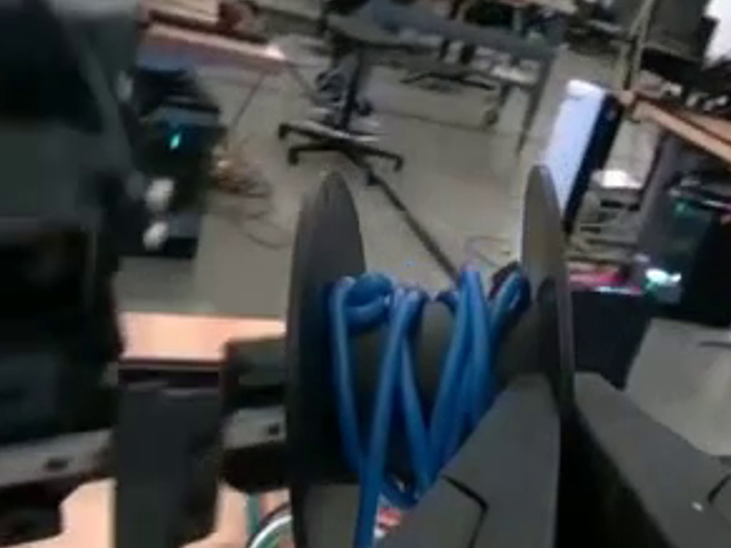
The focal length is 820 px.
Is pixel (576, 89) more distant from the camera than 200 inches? no
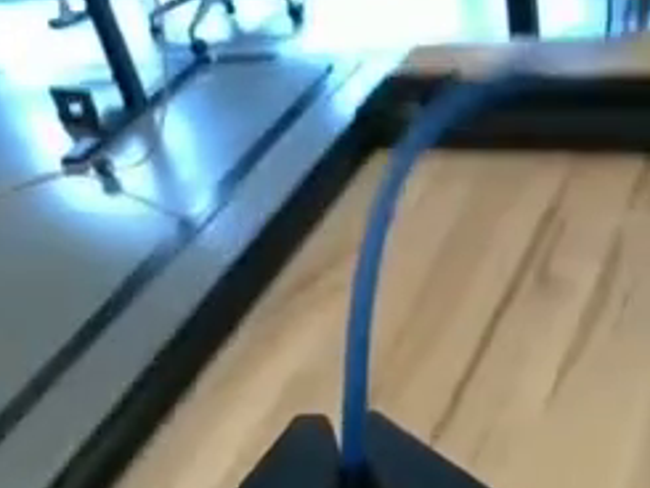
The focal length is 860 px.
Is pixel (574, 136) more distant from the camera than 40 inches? no
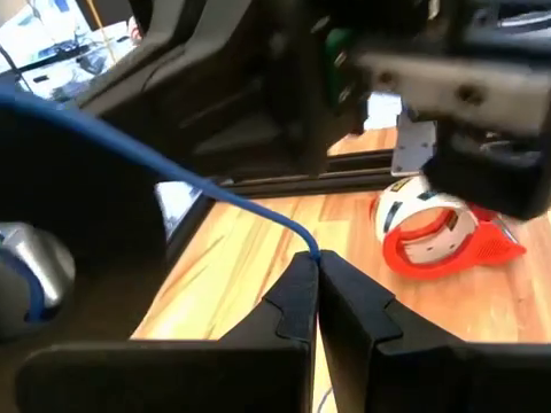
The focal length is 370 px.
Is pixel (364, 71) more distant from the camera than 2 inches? yes
